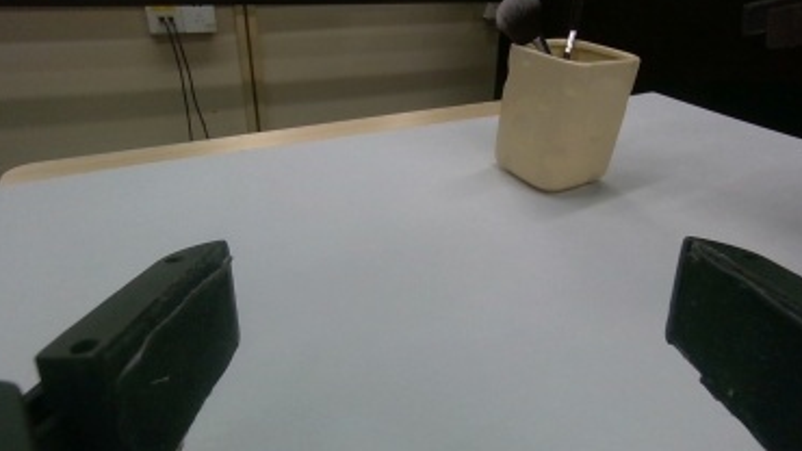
Prompt: One statement says the beige cup is right of the image centre; another says it is left. Which should be accepted, the second or the first?
1: the first
2: the second
Response: 1

Prompt: To put the beige cup at the image centre by turning the camera, should the camera turn left or right?
1: left
2: right
Response: 2

